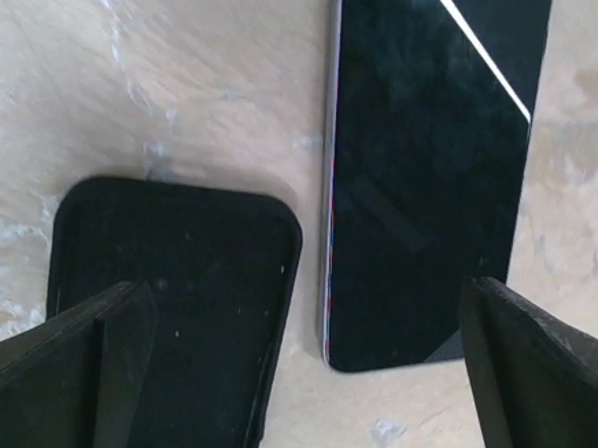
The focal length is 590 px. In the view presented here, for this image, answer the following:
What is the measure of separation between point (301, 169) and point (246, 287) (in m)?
0.043

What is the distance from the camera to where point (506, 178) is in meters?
0.199

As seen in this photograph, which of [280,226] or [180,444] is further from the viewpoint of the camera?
[180,444]

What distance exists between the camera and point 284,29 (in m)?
0.174

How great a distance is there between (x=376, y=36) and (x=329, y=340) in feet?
0.346

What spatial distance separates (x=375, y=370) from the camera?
0.220 m

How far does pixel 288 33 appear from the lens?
0.174 meters

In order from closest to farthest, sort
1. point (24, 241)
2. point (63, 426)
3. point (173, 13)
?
point (63, 426) < point (173, 13) < point (24, 241)

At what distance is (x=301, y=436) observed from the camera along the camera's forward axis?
0.797ft

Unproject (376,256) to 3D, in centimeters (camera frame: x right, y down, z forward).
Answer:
(2.7, 1.1, 20.1)

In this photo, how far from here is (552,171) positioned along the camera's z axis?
8.33 inches

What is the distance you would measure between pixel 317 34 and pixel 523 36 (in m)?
0.065

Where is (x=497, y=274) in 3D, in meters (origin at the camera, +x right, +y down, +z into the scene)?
(0.074, 0.019, 0.215)

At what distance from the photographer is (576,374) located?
84 millimetres

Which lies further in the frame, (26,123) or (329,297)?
(329,297)

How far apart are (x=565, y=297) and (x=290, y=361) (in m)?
0.116

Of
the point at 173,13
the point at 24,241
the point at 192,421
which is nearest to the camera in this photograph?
the point at 173,13

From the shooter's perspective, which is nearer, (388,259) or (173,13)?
(173,13)

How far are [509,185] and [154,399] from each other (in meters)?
0.145

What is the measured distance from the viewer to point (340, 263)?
199 mm

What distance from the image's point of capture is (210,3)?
16.7 cm

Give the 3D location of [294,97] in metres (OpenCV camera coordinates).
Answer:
(-0.001, -0.039, 0.183)

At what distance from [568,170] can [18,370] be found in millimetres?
191
